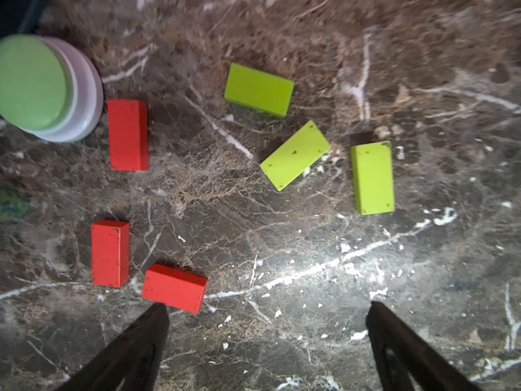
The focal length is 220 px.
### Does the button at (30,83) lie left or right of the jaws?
left

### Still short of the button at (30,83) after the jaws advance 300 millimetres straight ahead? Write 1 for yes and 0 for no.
0

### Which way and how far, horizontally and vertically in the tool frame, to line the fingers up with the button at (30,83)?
left by 197 millimetres and up by 80 millimetres

